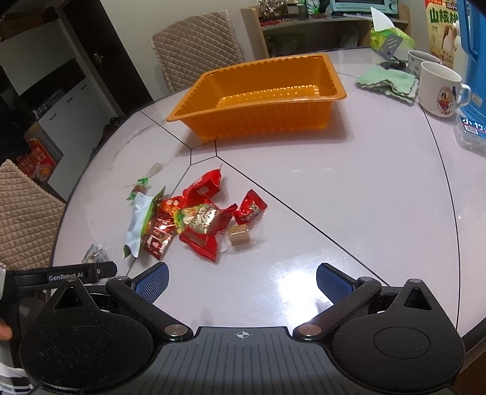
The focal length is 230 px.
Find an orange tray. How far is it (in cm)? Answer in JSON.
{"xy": [242, 111], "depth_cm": 31.2}
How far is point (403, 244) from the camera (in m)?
0.19
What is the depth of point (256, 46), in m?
1.04
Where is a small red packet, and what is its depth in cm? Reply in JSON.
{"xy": [254, 204], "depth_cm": 24.8}
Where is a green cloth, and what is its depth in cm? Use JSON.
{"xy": [397, 84], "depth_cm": 31.1}
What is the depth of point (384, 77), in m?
0.34
